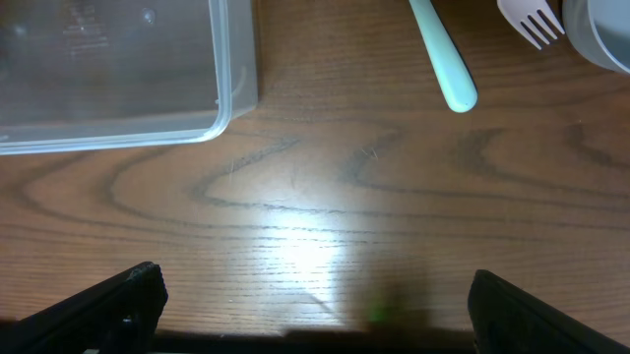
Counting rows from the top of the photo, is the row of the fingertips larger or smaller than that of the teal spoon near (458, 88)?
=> larger
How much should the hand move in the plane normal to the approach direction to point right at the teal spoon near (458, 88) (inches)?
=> right: 4.2; up: 1.3
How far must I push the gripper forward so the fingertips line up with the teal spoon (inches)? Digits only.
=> 6.7
